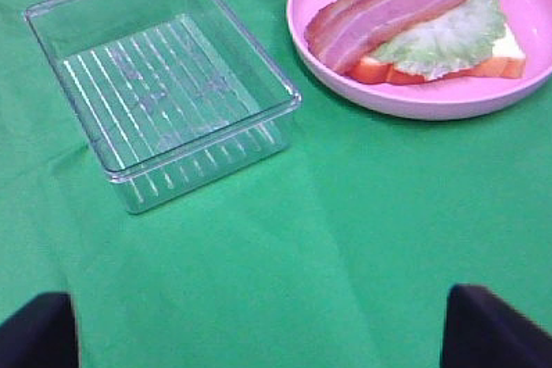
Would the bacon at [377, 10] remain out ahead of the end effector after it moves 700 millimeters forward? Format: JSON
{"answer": false}
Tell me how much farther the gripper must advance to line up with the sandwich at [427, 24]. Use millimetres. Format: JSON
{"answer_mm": 406}
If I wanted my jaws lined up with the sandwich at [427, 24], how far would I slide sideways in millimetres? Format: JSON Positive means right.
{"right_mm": 132}
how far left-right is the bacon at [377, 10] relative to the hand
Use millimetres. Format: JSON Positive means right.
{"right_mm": 96}
